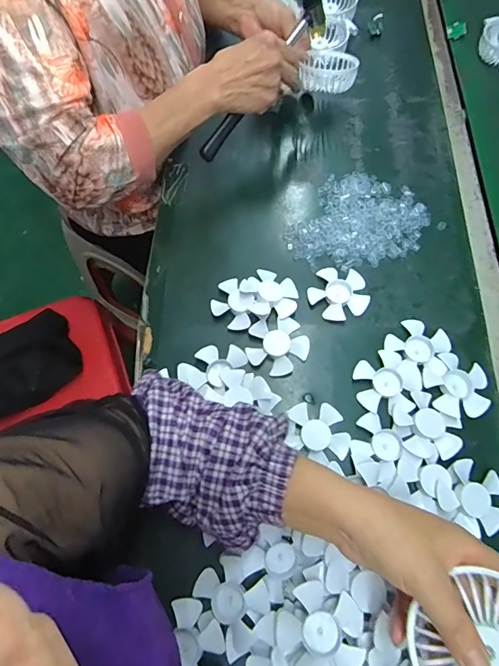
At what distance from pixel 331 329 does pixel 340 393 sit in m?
0.079

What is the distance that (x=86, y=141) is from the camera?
0.461 m

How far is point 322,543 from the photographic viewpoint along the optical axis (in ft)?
1.231

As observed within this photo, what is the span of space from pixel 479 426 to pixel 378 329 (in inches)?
5.71

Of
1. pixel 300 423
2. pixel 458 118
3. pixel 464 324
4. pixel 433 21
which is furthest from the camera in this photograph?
pixel 433 21

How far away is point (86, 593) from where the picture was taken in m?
0.199

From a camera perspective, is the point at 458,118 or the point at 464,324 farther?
the point at 458,118

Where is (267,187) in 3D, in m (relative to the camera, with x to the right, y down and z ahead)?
(0.026, -0.211, 0.594)

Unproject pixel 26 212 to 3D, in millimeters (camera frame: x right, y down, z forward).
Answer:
(-895, -481, 1641)

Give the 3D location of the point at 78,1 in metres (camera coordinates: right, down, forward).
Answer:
(-0.177, -0.343, 0.425)

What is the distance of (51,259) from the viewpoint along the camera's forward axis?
156.6cm

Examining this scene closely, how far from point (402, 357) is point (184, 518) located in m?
0.287

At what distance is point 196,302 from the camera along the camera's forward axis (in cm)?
50.7

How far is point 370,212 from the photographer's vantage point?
0.539 m

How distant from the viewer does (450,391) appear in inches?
17.19

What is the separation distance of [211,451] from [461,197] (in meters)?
0.476

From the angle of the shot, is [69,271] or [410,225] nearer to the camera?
[410,225]

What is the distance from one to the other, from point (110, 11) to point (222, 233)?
10.71 inches

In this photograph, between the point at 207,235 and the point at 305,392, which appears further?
the point at 207,235

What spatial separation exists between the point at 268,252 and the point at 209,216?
111 mm

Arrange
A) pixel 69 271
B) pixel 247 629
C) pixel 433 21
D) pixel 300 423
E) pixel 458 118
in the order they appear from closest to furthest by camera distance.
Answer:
1. pixel 247 629
2. pixel 300 423
3. pixel 458 118
4. pixel 433 21
5. pixel 69 271

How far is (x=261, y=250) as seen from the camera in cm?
53.4

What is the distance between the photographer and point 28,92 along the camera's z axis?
0.422 m
